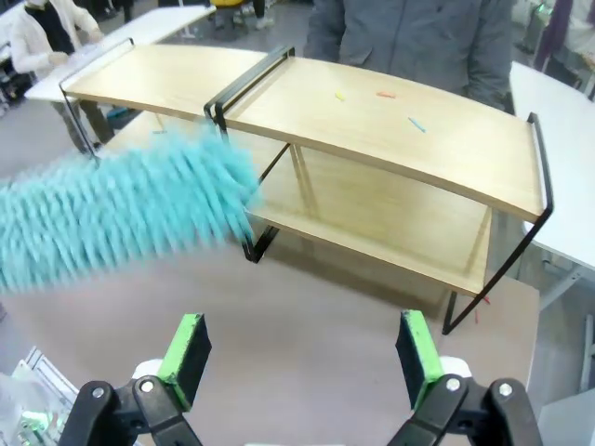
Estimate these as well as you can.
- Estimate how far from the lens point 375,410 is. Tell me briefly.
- About 49.3 centimeters.
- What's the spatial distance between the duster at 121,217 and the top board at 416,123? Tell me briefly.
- Roughly 34.4 centimeters in a straight line.
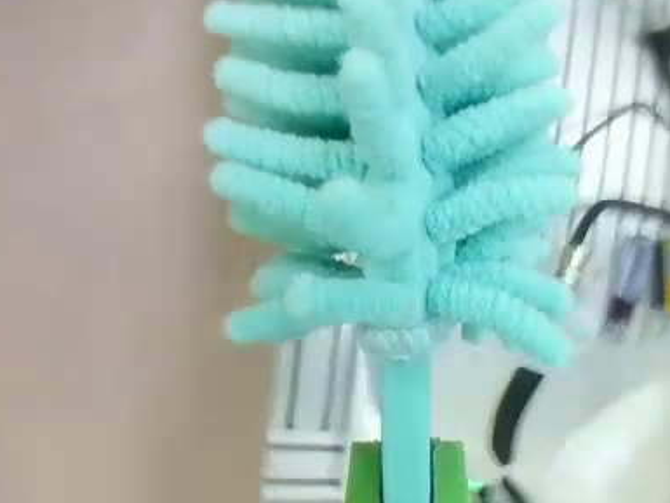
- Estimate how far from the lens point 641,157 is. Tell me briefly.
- About 58.1 centimeters.
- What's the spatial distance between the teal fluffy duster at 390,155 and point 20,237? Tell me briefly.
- Roughly 25.4 centimeters in a straight line.
